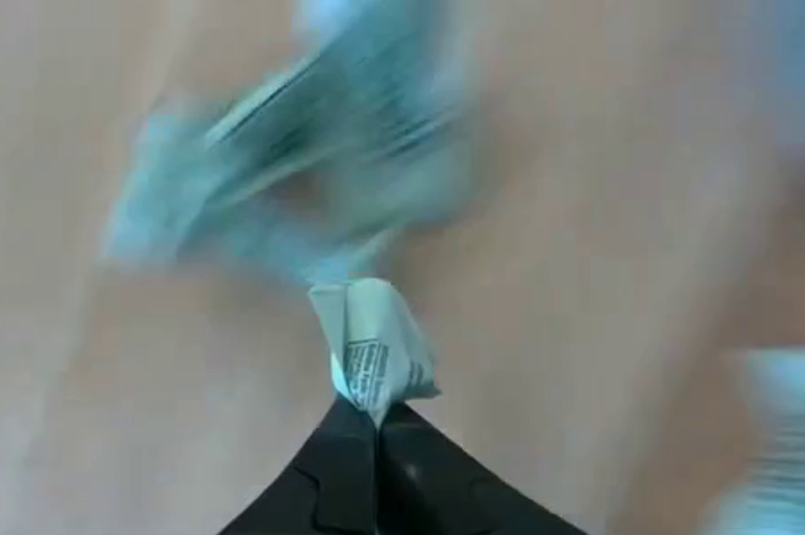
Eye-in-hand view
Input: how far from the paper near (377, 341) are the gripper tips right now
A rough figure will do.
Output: 2 centimetres
